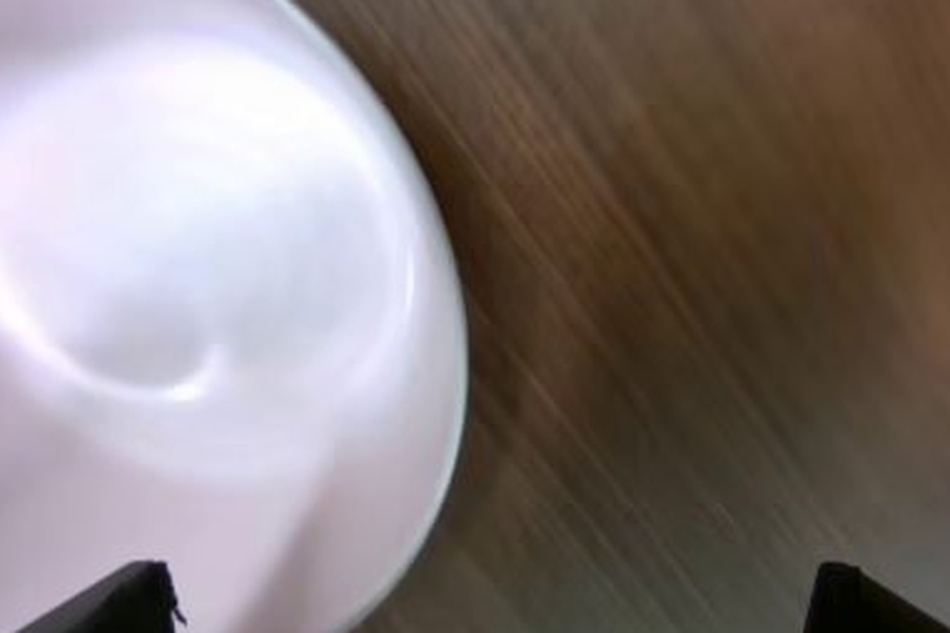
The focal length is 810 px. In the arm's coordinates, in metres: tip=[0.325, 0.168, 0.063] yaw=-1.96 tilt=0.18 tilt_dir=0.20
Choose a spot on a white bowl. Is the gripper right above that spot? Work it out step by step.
White bowl: at (81, 325)
Where the gripper would land: (530, 366)
Offset right in the image ≈ -0.097 m
Offset up in the image ≈ 0.005 m
Image right, in the arm's axes = (cos(yaw), sin(yaw)) = (cos(-1.96), sin(-1.96)) = (-0.379, -0.925)
Image up, in the arm's axes = (-sin(yaw), cos(yaw)) = (0.925, -0.379)
Move = offset right · image right + offset up · image up = -0.097 · (-0.379, -0.925) + 0.005 · (0.925, -0.379) = (0.041, 0.088) m
Goal = tip + move = (0.325, 0.168) + (0.041, 0.088) = (0.366, 0.256) m
Length of the move = √(0.041² + 0.088²) = 0.097 m
Lined up (within 0.02 m)? 0.097 ≥ 0.02, so no
